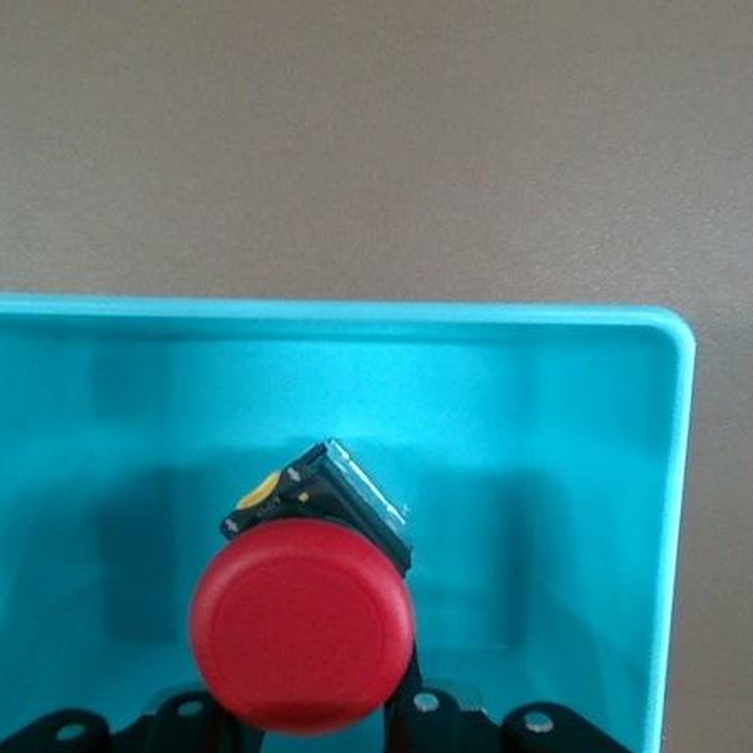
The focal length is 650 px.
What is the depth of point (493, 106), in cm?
17.1
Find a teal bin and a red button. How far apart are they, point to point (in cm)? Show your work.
Teal bin: pixel (66, 445), depth ≈ 17.2 cm
Red button: pixel (301, 607), depth ≈ 11.0 cm
Gap in the image plane ≈ 7.3 cm
Depth gap = 17.2 − 11.0 = 6.2 cm
Distance = √(gap in the image plane² + depth gap²) = √(7.3² + 6.2²) = 9.6 cm
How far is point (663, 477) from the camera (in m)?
0.116
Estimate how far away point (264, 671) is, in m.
0.110
